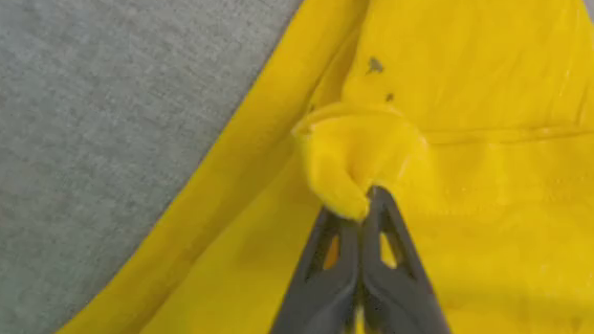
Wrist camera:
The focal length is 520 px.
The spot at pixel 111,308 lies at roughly 4.6 in from the camera.
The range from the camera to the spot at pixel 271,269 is 4.8 in.
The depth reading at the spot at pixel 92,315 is 4.5 in.
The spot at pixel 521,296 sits 6.3 in from the camera.
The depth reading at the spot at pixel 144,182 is 4.7 in.
